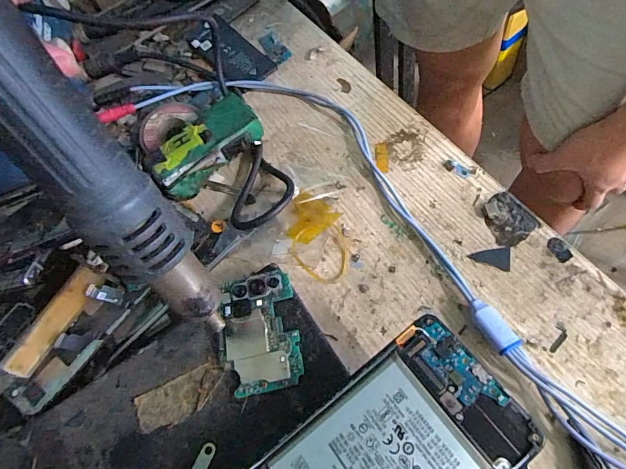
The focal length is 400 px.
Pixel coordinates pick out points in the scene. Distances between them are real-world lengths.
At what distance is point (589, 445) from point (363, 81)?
287mm

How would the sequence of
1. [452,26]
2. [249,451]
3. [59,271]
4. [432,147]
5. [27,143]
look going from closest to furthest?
[27,143] → [249,451] → [59,271] → [432,147] → [452,26]

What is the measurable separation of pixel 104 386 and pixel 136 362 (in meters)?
0.020

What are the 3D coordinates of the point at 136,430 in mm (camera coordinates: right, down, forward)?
(-94, 105, 222)

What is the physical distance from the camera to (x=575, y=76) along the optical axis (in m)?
0.427

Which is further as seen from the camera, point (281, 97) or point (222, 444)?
point (281, 97)

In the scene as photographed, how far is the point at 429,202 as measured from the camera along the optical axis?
0.273 m

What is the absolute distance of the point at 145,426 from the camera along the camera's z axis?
0.222 metres

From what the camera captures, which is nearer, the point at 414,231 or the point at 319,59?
the point at 414,231

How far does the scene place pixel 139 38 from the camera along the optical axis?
1.278 ft

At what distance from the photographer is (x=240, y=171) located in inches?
12.37

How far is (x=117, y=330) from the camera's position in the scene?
0.264m

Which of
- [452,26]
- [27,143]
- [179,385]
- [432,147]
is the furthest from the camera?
[452,26]

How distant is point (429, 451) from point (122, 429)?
0.163 meters

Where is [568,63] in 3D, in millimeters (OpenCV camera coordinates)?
(280, -187, 423)

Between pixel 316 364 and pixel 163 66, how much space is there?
0.301 meters

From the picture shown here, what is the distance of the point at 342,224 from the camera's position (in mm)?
277

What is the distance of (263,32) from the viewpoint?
1.240ft

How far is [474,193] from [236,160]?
17.8 centimetres

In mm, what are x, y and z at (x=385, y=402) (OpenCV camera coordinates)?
(34, 77, 182)

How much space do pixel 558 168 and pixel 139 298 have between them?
0.483m

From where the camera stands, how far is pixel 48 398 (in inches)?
9.77

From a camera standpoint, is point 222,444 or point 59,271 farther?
point 59,271
